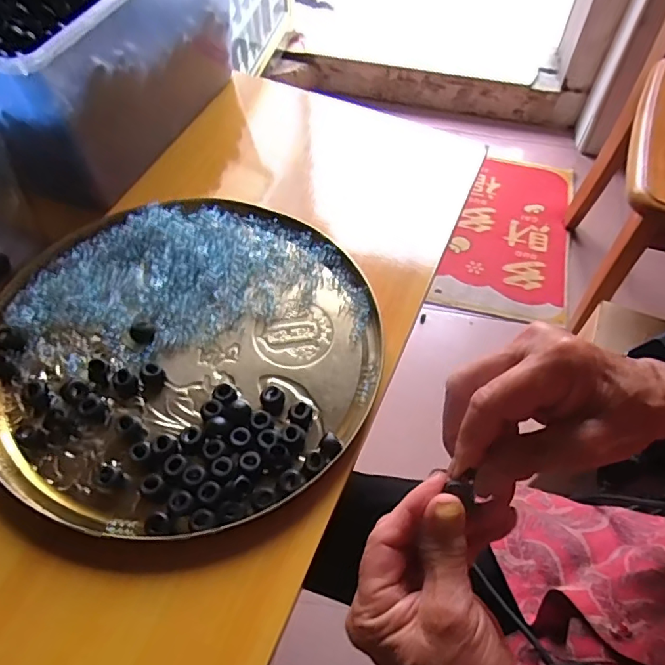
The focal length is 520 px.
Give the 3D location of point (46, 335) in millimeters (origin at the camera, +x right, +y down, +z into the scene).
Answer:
(-217, 7, 423)

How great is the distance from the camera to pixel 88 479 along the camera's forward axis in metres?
0.358

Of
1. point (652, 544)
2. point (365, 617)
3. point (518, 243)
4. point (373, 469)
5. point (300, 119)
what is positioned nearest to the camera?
point (365, 617)

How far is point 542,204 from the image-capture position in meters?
1.279

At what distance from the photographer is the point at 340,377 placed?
1.315 ft

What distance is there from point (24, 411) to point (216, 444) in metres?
0.144

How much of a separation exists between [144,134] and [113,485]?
1.080 feet

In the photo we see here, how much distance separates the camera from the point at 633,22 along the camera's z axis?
1.171 m

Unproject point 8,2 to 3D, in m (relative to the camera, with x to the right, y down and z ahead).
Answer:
(-0.312, -0.315, 0.594)

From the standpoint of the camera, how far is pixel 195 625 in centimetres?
29.9

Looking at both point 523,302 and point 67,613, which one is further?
point 523,302

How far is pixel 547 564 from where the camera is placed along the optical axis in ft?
1.244

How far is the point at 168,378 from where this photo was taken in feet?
1.311

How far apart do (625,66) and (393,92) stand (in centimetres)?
56.7

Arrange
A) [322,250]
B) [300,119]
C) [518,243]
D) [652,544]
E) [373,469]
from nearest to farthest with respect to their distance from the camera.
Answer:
[652,544] → [322,250] → [300,119] → [373,469] → [518,243]

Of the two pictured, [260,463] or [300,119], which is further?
[300,119]

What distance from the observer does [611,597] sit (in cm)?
31.4

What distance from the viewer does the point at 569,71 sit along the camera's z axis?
134.5 centimetres

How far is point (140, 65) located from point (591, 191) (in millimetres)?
975

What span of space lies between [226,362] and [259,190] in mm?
409

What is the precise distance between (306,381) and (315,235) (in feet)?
0.467

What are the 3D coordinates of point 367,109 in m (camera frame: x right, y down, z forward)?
(0.103, -0.572, 1.474)

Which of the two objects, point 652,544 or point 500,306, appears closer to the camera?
point 652,544
